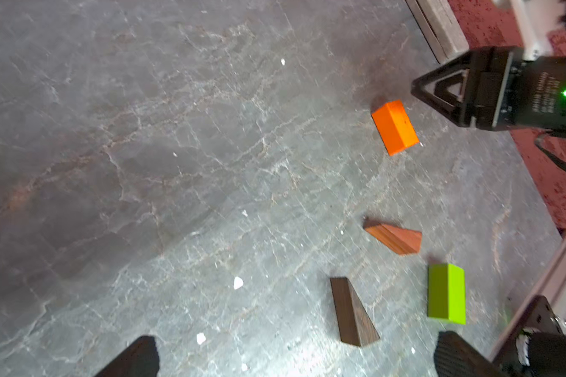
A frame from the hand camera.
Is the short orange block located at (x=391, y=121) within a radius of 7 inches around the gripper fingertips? no
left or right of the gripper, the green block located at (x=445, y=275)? right
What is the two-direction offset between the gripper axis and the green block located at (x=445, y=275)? right 7.0 inches, then down 6.2 inches
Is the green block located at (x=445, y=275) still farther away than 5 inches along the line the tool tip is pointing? yes
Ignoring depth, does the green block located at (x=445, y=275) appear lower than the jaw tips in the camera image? no
